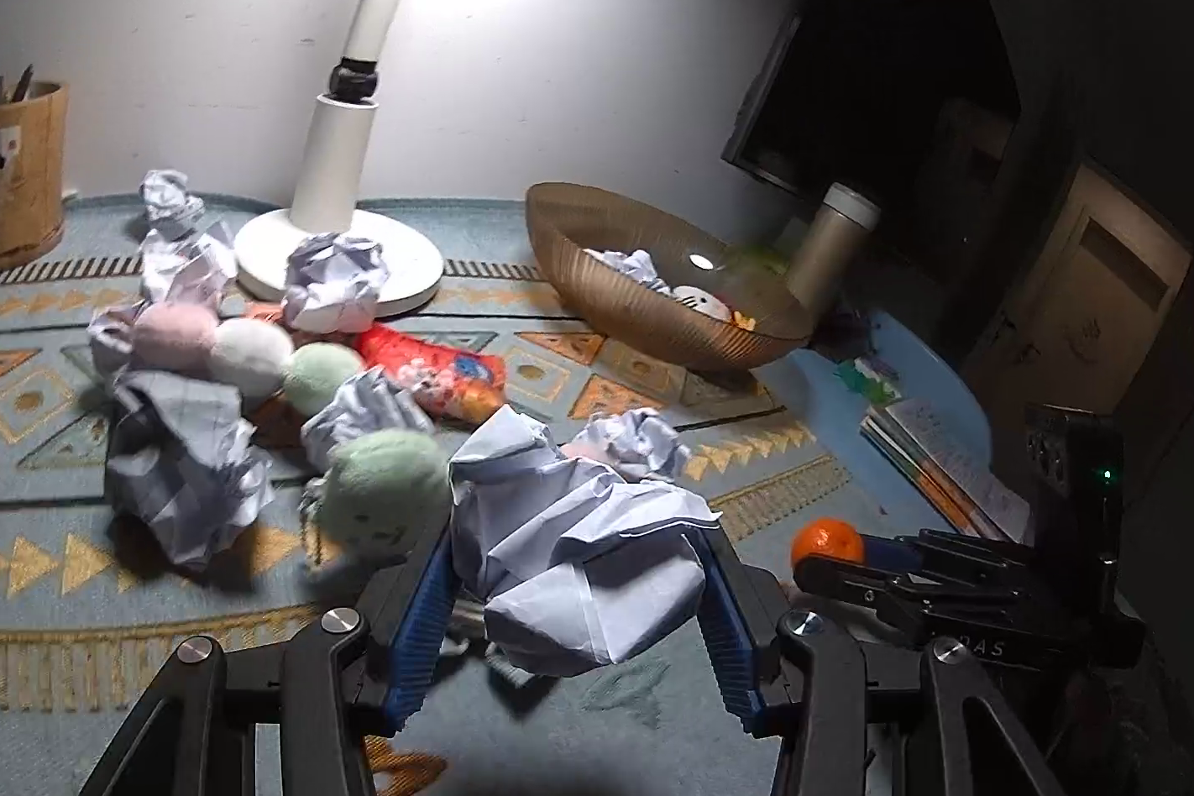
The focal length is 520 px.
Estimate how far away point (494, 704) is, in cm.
15.4
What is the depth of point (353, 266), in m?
0.237
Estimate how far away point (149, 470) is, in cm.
12.7
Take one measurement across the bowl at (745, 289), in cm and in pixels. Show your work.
Physical span ≈ 21.7 cm
Edge pixels: (527, 222), (795, 348)
Apparent span = √((795 − 527)² + (348 − 222)²) = 296 px
